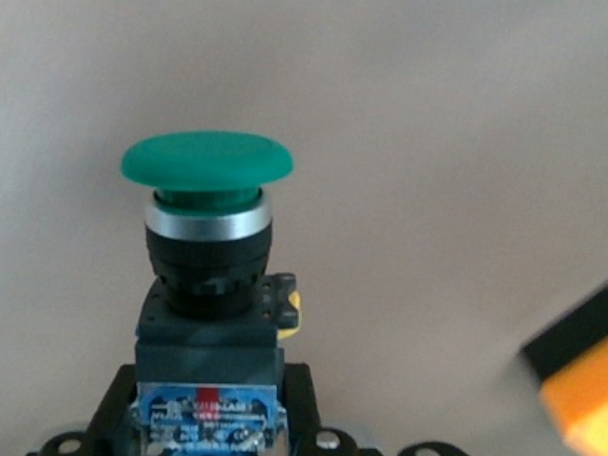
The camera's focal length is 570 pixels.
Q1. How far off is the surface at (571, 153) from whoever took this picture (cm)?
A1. That's 31 centimetres.

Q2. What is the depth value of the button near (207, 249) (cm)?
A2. Estimated at 12 centimetres.

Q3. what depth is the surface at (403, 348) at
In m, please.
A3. Close to 0.37 metres.

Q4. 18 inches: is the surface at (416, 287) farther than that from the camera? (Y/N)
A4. N

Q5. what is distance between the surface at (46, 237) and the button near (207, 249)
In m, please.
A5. My estimate is 0.22 metres.

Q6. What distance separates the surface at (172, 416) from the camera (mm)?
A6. 135 millimetres, roughly.

